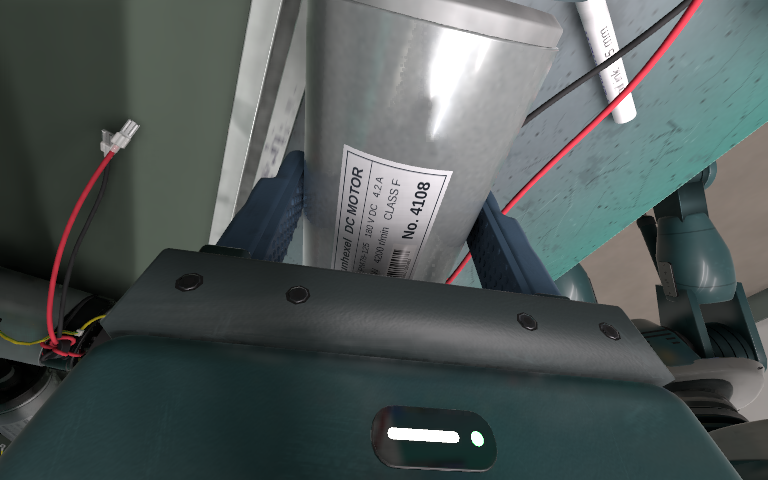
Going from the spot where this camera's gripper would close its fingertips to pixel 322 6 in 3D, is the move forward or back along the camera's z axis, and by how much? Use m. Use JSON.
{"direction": "back", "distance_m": 0.077}

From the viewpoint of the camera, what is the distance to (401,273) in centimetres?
11.4

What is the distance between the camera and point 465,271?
0.322m

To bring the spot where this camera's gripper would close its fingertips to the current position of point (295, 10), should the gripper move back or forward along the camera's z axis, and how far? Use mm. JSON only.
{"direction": "forward", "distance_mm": 26}

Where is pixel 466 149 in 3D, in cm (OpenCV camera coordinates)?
(2.3, -2.6, 8.3)

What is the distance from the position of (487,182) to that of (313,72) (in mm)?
65

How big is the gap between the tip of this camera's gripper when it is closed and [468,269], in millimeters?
201

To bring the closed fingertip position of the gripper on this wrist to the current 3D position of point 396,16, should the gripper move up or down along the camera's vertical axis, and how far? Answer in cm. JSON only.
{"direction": "up", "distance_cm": 2.0}

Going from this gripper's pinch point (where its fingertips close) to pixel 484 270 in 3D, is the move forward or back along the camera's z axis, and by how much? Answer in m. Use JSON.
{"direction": "back", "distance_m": 0.031}

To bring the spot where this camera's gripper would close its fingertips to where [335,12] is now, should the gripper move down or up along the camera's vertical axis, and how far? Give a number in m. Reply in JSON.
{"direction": "up", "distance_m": 0.026}

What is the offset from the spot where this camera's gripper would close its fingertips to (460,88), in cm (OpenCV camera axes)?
(1.6, -0.9, -7.9)

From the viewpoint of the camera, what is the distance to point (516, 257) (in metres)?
0.105

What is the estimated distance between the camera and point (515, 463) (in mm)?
43

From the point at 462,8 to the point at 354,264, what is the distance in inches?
3.24

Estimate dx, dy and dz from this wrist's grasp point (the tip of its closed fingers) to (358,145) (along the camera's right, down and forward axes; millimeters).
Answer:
(-10, 1, -65)

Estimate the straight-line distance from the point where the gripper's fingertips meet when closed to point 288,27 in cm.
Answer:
12.4

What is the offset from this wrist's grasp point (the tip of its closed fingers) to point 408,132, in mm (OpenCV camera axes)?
(4, 0, -72)

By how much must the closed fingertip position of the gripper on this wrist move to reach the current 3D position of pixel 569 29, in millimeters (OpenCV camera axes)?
(112, -101, 31)

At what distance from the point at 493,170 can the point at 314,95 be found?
6.1cm

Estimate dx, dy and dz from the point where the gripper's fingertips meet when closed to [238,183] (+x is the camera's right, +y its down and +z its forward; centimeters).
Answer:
(-12.4, -1.9, 9.6)
